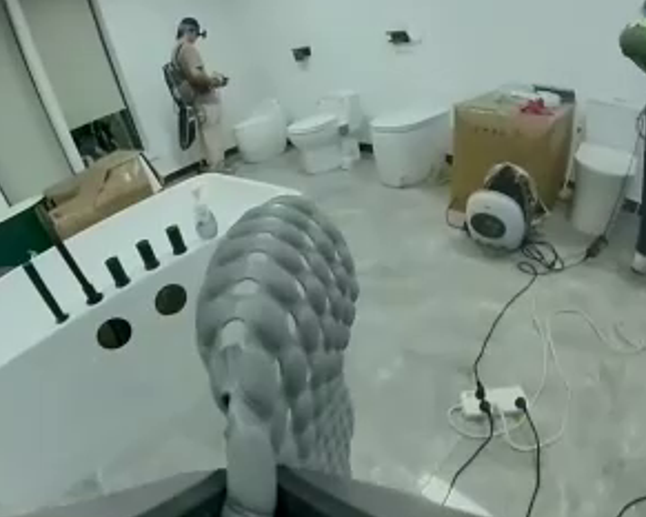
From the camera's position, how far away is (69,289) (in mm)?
871

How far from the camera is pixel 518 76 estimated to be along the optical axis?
2263 millimetres

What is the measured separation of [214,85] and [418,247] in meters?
2.651

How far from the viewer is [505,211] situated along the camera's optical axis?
159.2 cm

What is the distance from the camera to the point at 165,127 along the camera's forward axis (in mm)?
3508

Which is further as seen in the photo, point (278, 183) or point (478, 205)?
point (278, 183)

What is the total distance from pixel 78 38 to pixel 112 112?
878mm

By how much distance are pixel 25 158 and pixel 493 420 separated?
13.854ft

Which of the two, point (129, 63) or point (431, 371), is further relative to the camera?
point (129, 63)

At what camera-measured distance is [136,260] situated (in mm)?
966

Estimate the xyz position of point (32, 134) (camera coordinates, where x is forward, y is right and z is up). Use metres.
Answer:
(2.596, -2.868, 1.407)

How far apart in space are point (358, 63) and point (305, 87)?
28.15 inches

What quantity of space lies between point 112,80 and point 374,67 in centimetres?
270.9

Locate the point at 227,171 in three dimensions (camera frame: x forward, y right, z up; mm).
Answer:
(3618, -1031, 985)

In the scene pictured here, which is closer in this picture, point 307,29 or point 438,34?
point 438,34

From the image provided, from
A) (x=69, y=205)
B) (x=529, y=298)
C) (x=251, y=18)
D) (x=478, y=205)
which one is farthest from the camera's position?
(x=251, y=18)

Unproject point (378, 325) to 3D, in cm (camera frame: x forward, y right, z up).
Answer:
(143.7, 24.3, -28.1)

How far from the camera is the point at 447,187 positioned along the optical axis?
254.9 centimetres

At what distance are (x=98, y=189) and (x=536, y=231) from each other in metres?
2.831

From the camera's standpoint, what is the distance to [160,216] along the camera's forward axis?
1.262 m

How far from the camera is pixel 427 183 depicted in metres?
2.659

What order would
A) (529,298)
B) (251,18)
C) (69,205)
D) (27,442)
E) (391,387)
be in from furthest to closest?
1. (251,18)
2. (69,205)
3. (529,298)
4. (391,387)
5. (27,442)

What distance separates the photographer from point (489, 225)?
5.581ft
